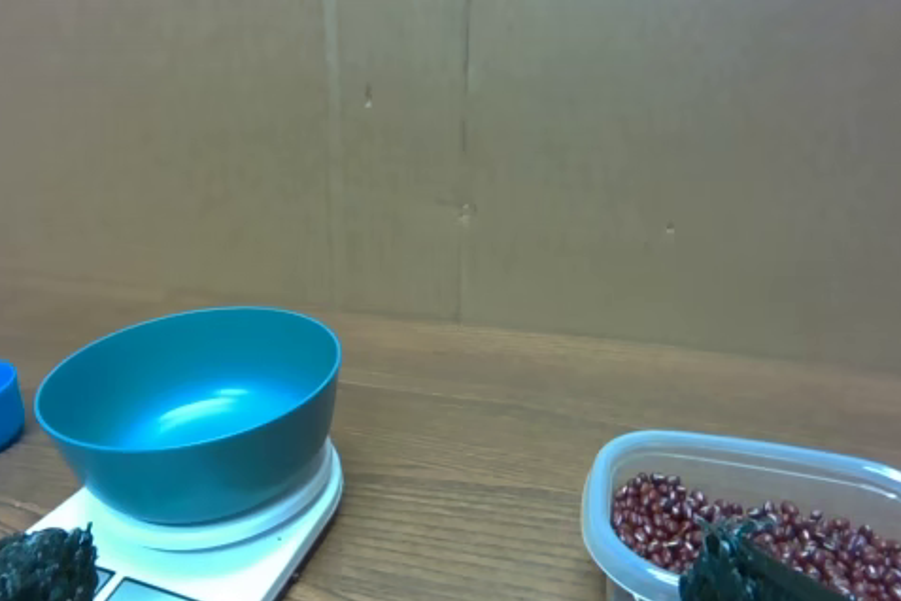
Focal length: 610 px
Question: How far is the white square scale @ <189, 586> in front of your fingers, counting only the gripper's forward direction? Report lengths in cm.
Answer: 15 centimeters from the fingertips.

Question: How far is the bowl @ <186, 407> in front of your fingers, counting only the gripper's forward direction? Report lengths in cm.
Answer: 29 centimeters from the fingertips.

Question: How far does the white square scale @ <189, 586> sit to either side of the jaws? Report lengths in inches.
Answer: Should be 4 inches left.

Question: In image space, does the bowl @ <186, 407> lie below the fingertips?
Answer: No.

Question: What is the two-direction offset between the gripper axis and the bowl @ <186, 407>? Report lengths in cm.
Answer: Move the gripper 15 centimeters left and 15 centimeters down.

